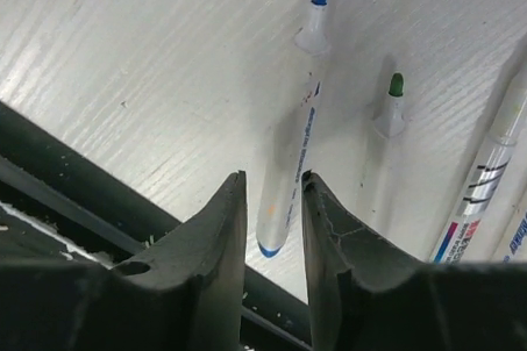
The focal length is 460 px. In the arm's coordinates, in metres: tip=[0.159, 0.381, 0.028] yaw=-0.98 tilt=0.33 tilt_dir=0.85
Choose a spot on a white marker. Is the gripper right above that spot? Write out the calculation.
White marker: pixel (498, 145)
Where the gripper would land: (279, 147)
Gap right in the picture ≈ 0.072 m
Gap up in the picture ≈ 0.011 m
Picture right, in the arm's axes = (cos(yaw), sin(yaw)) = (cos(-0.98), sin(-0.98)) = (0.557, -0.830)
Picture up, in the arm's axes = (-sin(yaw), cos(yaw)) = (0.830, 0.557)
Move = gap right · picture right + gap up · picture up = 0.072 · (0.557, -0.830) + 0.011 · (0.830, 0.557) = (0.049, -0.054) m
Target = tip + move = (0.159, 0.381) + (0.049, -0.054) = (0.208, 0.327) m
Distance to move = √(0.049² + (-0.054)²) = 0.073 m
Lined up (within 0.02 m)? 0.073 ≥ 0.02, so no
